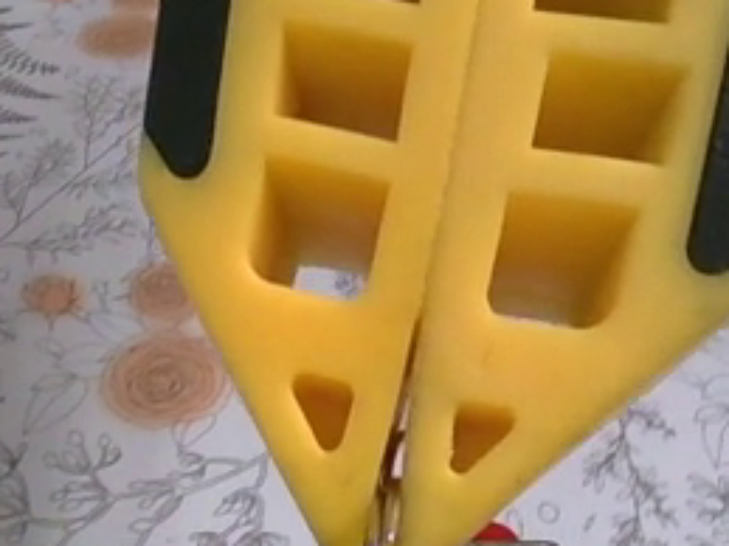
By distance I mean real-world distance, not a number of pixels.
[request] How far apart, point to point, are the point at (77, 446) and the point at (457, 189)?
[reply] Roughly 256 millimeters
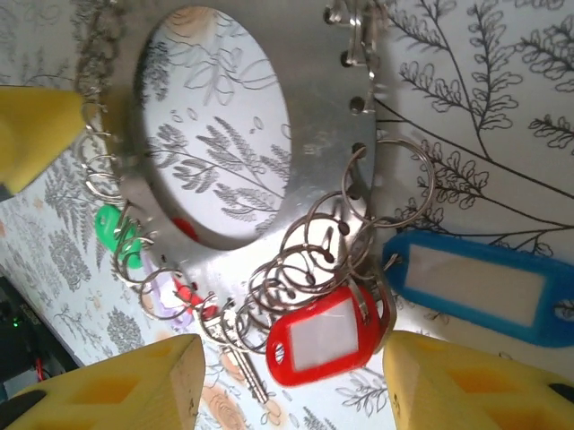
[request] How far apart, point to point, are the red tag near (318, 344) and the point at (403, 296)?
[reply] Roughly 29 millimeters
